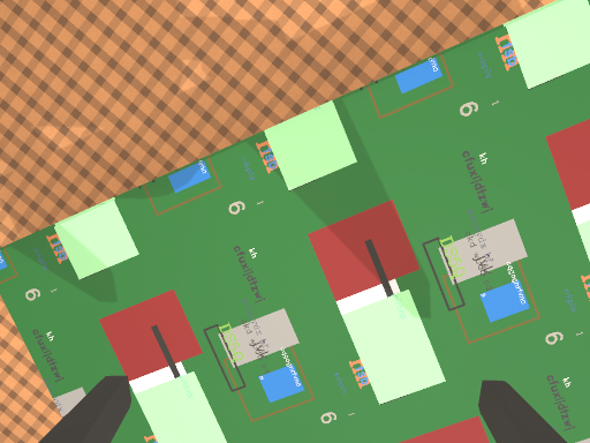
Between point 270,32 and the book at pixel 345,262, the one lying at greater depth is point 270,32.
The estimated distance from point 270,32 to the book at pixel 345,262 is 8.8 cm.
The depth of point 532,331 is 11.9 cm.
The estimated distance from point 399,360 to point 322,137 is 7.2 cm.
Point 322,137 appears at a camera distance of 11.6 cm.
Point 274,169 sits 11.8 cm from the camera.
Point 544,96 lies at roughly 11.1 cm from the camera.
